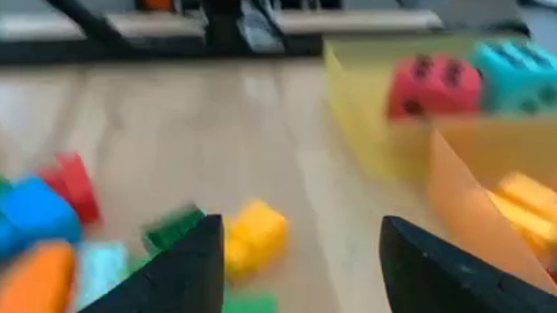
Q: If the robot was trying to centre the cyan die @ column 524, row 72, did its aim overshoot to the left?
A: yes
Q: Would you disagree or agree with calling it a mistake to say the cyan die @ column 524, row 72 is left of the gripper from the camera's view?
A: agree
Q: To bring the red die @ column 434, row 84 and the gripper together by moving only the red die @ column 434, row 84, which way should it go in the camera view: right or left?
A: left
